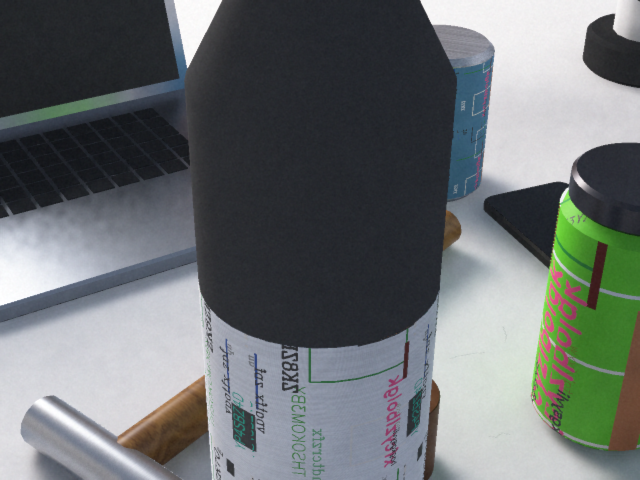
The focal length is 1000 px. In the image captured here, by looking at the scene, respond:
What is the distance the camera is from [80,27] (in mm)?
806

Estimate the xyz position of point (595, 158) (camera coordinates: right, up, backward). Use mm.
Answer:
(130, 38, -469)

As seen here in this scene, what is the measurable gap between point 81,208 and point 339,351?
40.0 centimetres

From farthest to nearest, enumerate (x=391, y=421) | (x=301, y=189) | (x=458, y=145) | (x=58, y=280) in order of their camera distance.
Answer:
(x=458, y=145)
(x=58, y=280)
(x=391, y=421)
(x=301, y=189)

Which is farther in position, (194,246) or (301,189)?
(194,246)

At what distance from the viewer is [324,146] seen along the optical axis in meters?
0.288

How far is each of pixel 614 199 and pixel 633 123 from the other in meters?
0.427

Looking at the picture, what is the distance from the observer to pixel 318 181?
29.4 cm

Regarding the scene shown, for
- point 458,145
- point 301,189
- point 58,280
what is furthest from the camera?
point 458,145

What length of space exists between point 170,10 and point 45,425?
17.95 inches

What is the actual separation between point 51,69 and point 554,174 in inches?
15.95

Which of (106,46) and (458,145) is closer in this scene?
(458,145)

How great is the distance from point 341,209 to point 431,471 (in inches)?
9.09

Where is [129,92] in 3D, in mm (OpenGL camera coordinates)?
(-160, 124, -836)

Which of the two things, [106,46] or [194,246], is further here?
[106,46]

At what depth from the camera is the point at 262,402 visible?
0.346m

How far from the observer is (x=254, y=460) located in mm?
363

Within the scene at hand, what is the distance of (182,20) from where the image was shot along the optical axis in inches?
40.84

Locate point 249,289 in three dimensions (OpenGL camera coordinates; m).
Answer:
(-0.023, -0.016, -0.323)

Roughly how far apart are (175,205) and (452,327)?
0.711ft

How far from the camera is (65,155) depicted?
0.750 meters

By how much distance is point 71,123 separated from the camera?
79.9cm

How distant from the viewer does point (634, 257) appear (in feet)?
1.440
